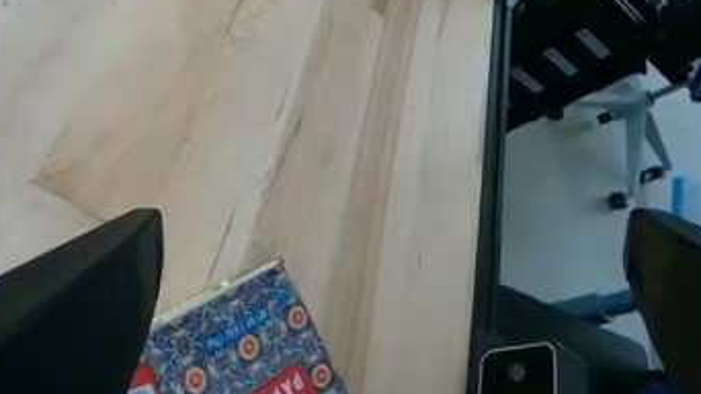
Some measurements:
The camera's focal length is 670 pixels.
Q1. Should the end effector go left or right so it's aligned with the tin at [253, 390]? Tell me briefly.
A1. It's left for the tin at [253, 390].

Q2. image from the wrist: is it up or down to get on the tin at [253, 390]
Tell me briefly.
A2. The answer is down.

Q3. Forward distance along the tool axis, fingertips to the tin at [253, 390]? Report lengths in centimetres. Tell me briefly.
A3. It's 7.6 cm.

